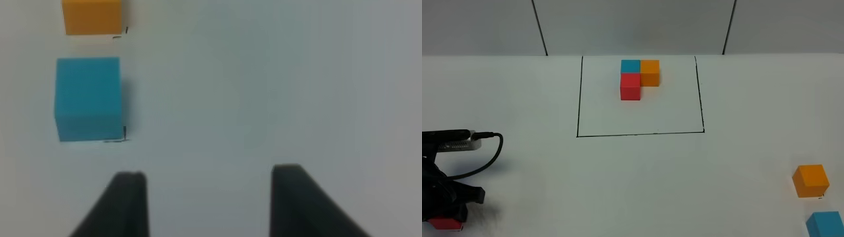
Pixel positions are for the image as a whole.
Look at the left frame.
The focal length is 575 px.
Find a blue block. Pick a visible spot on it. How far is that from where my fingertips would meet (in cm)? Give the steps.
Where the fingertips would meet: pixel (203, 201), depth ≈ 12.0 cm
Blue block: pixel (89, 99), depth ≈ 35.5 cm
Ahead = object depth - fingertip depth = 35.5 - 12.0 = 23.5 cm
Right of the fingertips ≈ -6.1 cm
Down from the fingertips ≈ -0.3 cm
Distance = √(ahead² + right² + down²) = √(23.5² + (-6.1)² + (-0.3)²) = 24.3 cm
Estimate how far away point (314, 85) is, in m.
0.415
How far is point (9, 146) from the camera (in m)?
0.375
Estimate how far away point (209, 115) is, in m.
0.397
